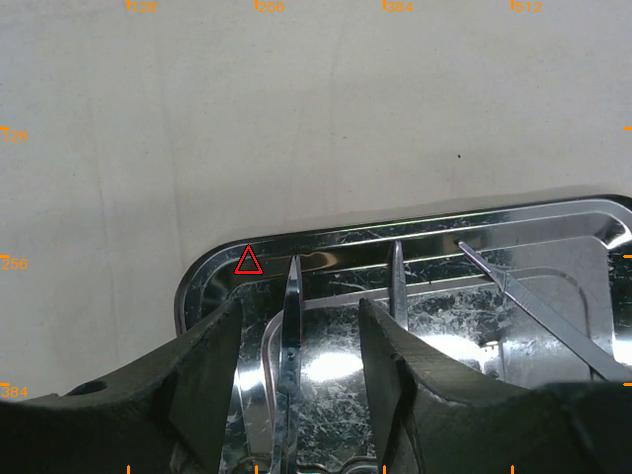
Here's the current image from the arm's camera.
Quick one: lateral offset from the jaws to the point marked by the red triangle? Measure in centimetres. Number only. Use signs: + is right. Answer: -2.7
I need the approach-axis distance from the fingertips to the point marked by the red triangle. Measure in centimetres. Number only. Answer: 3.6
